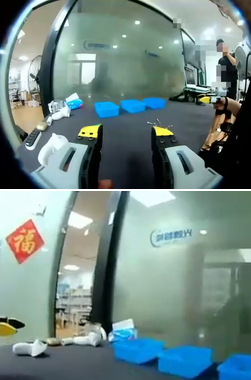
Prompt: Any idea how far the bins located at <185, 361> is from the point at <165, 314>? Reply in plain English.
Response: About 422 mm, straight-line.

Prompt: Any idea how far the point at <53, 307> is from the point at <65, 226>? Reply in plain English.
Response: About 865 mm, straight-line.

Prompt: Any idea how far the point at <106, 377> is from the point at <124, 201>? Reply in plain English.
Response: About 1115 mm, straight-line.

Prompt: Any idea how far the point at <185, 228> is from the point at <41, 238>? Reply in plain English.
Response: About 1553 mm, straight-line.

